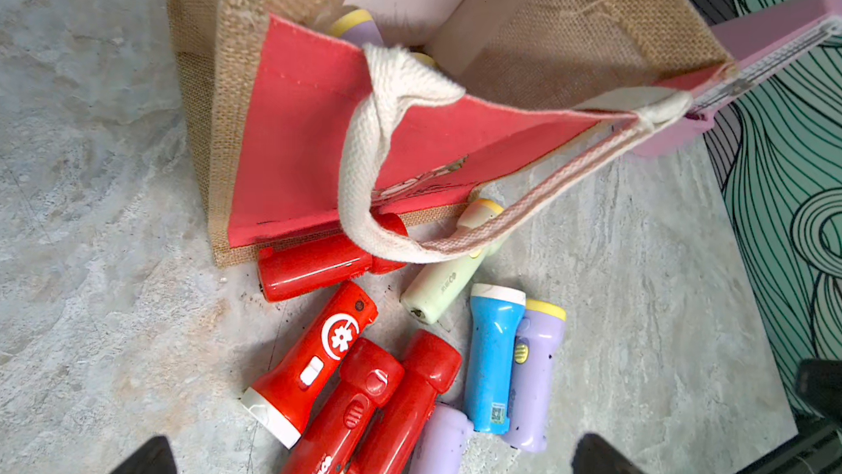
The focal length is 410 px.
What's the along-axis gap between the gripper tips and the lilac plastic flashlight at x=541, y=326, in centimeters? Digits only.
22.5
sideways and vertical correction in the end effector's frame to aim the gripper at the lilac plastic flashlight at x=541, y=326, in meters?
right by 0.152, down by 0.162
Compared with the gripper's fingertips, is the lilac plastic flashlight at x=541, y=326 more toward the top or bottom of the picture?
top
